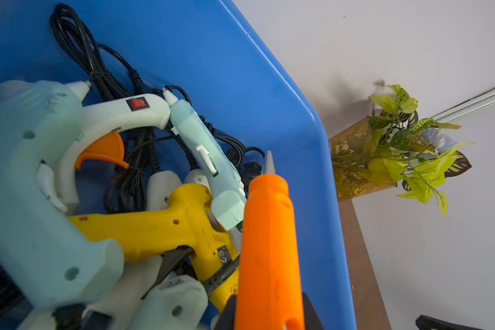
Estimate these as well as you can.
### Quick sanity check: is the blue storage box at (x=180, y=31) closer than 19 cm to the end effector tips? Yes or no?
no

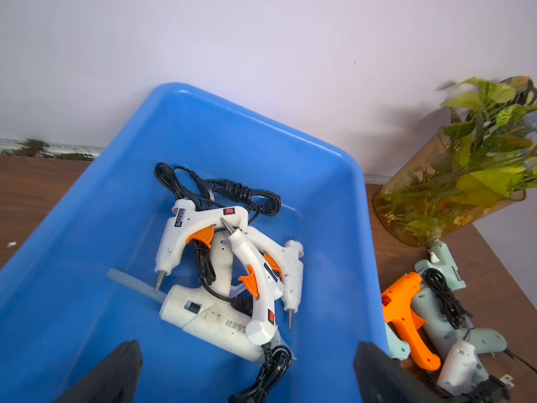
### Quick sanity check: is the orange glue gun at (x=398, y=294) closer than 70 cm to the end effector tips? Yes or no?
yes

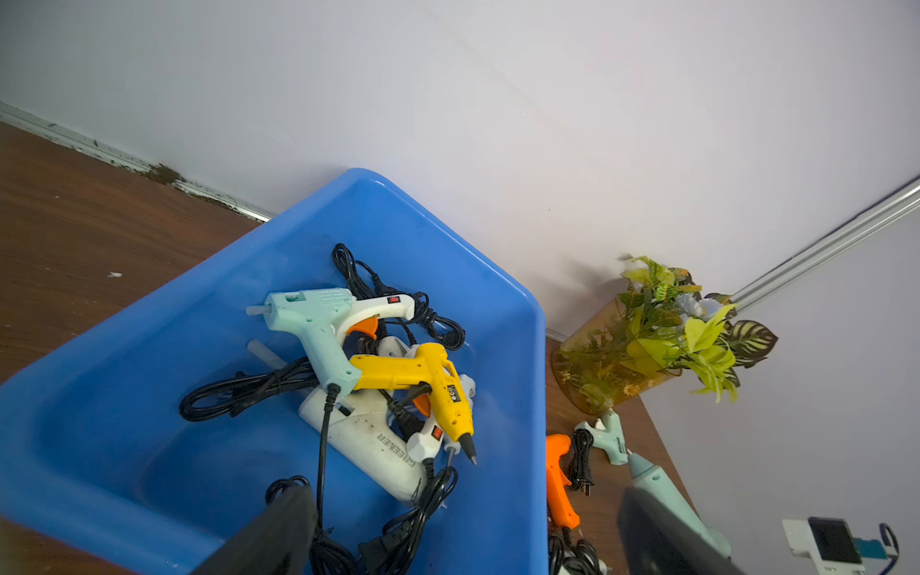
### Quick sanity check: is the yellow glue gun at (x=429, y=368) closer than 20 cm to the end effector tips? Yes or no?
no

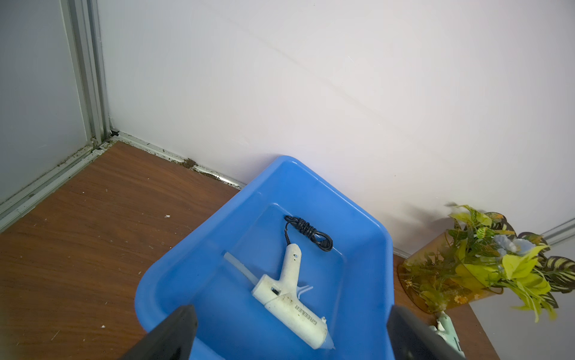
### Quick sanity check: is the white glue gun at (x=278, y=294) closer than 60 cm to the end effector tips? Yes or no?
yes

